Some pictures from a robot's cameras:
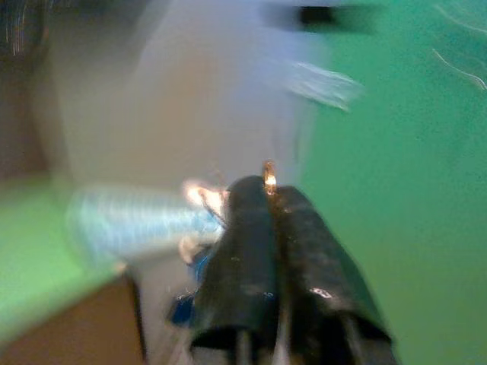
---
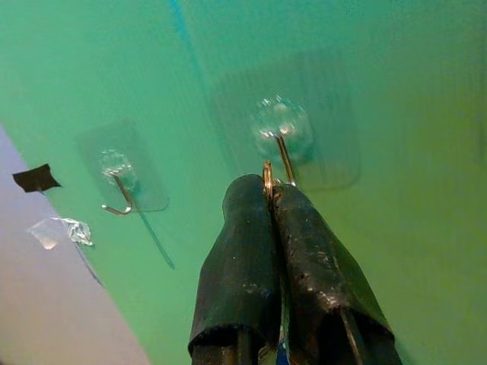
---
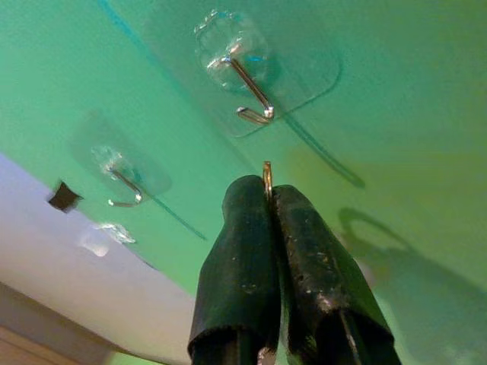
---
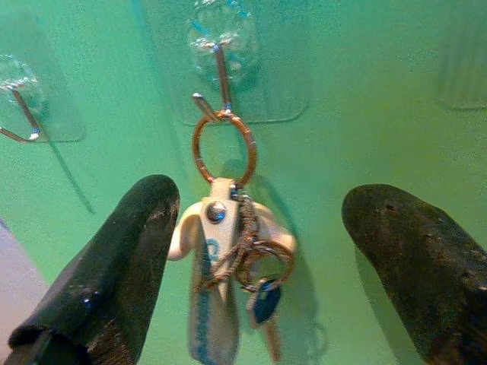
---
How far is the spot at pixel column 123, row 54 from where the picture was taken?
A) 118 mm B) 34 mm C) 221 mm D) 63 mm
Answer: A) 118 mm
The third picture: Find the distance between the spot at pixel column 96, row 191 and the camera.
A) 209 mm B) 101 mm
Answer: A) 209 mm
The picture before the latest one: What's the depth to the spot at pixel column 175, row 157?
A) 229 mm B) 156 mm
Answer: B) 156 mm
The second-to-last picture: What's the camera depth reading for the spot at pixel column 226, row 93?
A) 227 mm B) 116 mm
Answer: B) 116 mm
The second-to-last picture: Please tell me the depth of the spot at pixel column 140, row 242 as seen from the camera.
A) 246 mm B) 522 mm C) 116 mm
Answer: A) 246 mm
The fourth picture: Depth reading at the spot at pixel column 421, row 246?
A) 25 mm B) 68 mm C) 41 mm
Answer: B) 68 mm
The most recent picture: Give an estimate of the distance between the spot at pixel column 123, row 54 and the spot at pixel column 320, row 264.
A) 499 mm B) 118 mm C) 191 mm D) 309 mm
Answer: B) 118 mm
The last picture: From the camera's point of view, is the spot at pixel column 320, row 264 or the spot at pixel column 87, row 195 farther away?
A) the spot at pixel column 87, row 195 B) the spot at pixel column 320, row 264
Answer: A) the spot at pixel column 87, row 195
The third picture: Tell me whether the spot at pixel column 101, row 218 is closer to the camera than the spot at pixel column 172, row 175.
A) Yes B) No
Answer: B) No
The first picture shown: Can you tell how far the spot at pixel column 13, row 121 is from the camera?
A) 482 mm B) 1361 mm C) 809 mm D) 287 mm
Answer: C) 809 mm
